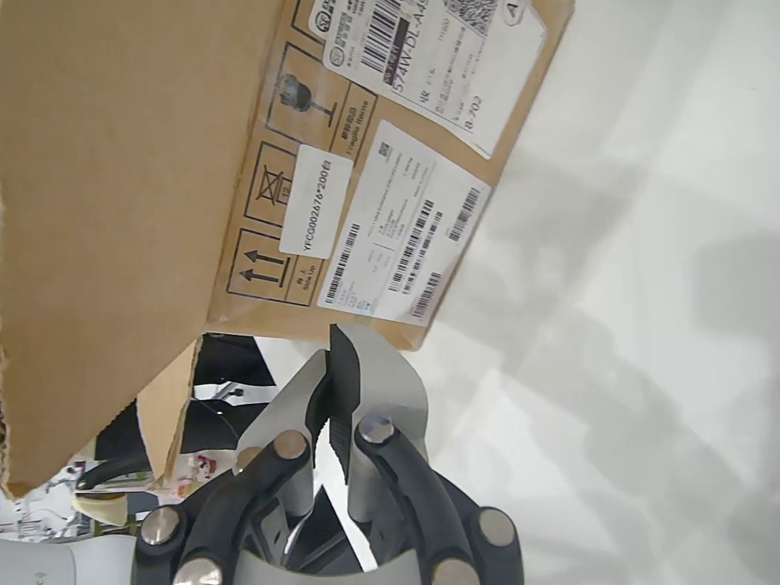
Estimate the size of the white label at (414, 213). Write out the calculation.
Actual size ~ 10.2 cm
Endpoints: (377, 317), (436, 153)
Size in pixels = sqrt((436 - 377)**2 + (317 - 153)**2) = 174 px
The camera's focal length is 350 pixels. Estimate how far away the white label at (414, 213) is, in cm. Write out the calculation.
Distance from the camera = focal length * actual size / size in pixels = 350 * 10.2 / 174 = 20.5 cm
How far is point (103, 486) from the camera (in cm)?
125.1
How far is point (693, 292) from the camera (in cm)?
13.9
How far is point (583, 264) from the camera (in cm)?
17.5
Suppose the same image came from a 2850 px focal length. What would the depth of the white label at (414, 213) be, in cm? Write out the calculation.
Distance from the camera = focal length * actual size / size in pixels = 2850 * 10.2 / 174 = 167.1 cm
